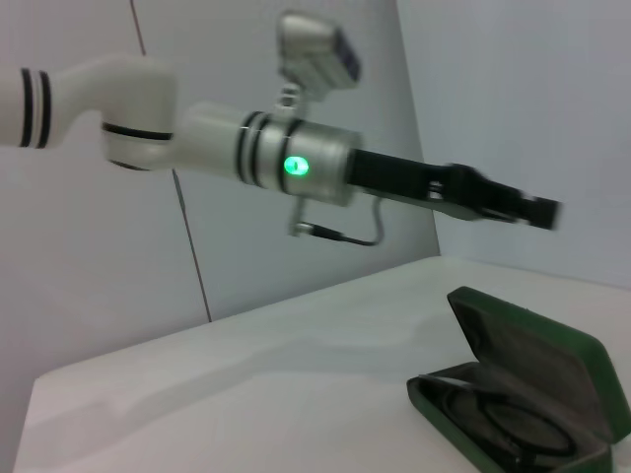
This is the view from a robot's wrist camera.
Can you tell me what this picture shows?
A robot arm with a dark gripper reaches over a white table toward an open case with a pair of glasses inside.
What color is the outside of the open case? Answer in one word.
Green
How far away does the open case at 553,361 sit from the point where this was shot? Report lengths in mm. Format: JSON
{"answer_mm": 366}
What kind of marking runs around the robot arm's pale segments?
Dark bands circle the arm's pale segments.
